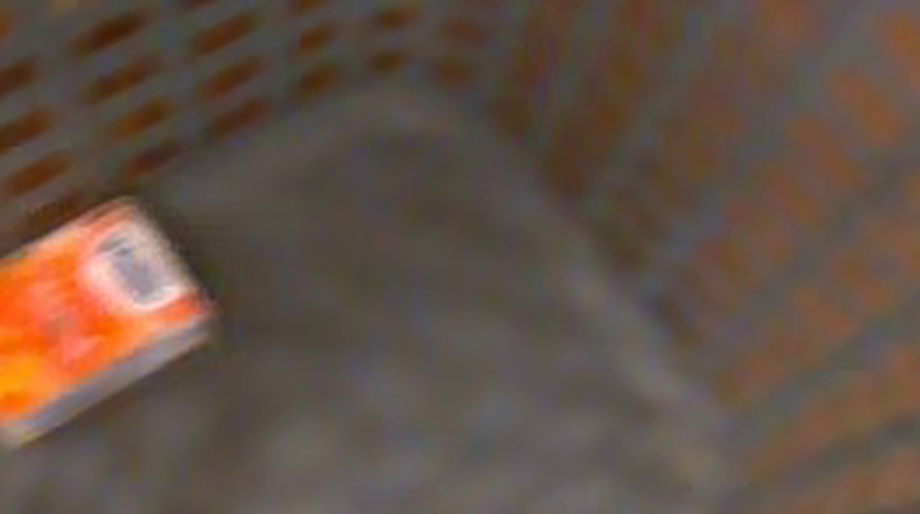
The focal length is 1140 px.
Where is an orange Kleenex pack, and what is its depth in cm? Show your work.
Position in the image: (85, 309)
Edge pixels: (28, 246), (111, 392)
Apparent size = √((111 − 28)² + (392 − 246)²) = 168 px
True size ≈ 5.9 cm
Depth = focal length × true size ÷ apparent size = 1140 × 5.9 ÷ 168 = 40.0 cm
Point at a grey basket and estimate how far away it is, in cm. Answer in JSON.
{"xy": [886, 361], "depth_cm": 33.6}
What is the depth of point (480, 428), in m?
0.408
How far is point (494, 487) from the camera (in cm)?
40.2
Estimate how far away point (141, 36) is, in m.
0.346
